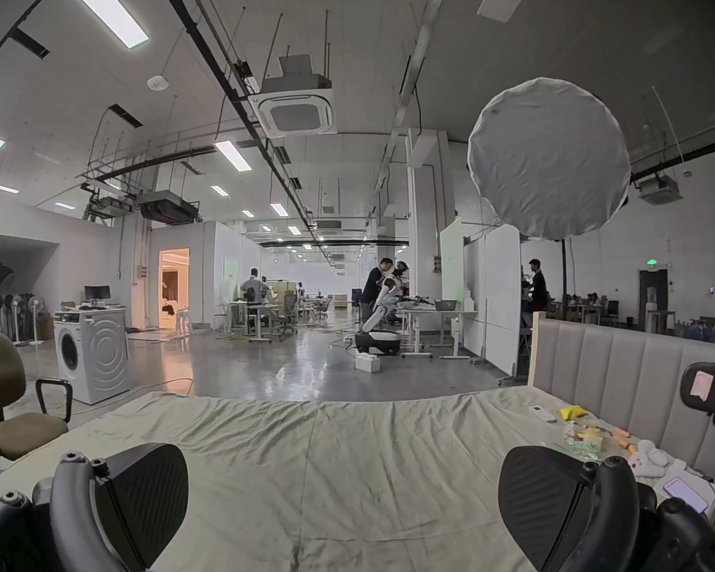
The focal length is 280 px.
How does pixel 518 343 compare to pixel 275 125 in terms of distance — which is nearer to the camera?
pixel 518 343

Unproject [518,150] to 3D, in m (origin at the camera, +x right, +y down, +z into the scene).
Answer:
(0.760, -0.655, 1.089)

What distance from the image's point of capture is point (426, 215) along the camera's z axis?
6176 mm

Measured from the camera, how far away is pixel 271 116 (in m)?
3.059

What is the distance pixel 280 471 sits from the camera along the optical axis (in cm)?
60.3

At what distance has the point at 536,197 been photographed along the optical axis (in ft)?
3.886

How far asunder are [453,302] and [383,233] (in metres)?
4.057

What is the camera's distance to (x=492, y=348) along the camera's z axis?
3247mm

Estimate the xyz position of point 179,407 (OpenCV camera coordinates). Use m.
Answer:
(-0.752, 0.499, 0.935)

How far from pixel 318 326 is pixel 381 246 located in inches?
107.34

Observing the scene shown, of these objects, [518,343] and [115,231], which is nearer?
[518,343]

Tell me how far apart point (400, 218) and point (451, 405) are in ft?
22.833

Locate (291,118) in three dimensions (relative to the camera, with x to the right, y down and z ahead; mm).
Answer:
(-828, -2203, 3168)

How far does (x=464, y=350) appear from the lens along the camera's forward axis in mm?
4345

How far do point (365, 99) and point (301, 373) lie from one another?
214.59 inches

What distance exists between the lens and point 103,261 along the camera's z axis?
5.151 m

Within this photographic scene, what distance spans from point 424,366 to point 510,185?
2803 mm

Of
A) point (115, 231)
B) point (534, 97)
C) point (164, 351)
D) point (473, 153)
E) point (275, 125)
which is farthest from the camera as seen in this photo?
point (115, 231)

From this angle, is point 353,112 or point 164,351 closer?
point 164,351

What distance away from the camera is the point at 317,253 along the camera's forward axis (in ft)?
24.857

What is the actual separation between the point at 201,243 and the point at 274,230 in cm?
211.4

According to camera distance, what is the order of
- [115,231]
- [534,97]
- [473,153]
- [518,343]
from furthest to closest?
[115,231]
[518,343]
[473,153]
[534,97]

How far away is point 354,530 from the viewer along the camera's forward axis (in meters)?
0.405
